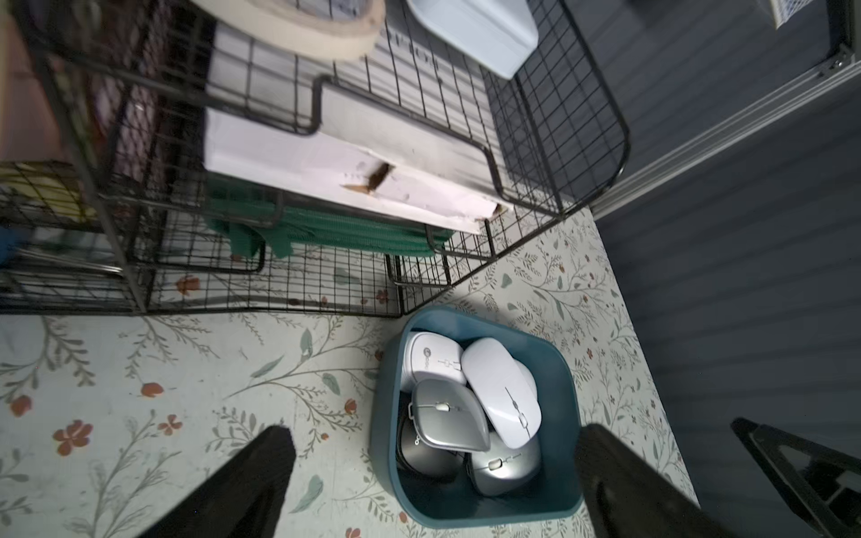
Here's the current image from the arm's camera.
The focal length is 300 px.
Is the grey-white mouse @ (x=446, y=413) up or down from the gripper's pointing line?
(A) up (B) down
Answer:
(B) down
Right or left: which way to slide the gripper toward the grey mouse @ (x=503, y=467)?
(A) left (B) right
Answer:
(B) right
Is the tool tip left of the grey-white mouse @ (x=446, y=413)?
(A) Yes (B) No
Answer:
(A) Yes
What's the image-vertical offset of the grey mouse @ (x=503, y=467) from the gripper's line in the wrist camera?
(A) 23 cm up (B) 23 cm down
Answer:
(B) 23 cm down
